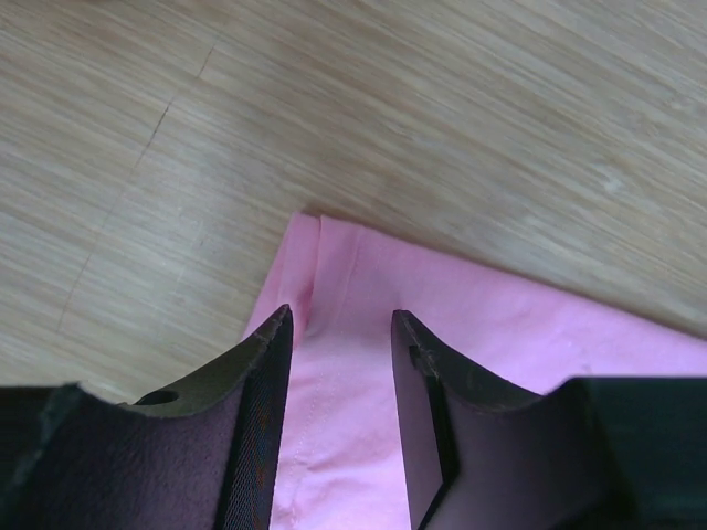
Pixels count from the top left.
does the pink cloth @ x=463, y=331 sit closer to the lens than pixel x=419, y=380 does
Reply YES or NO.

NO

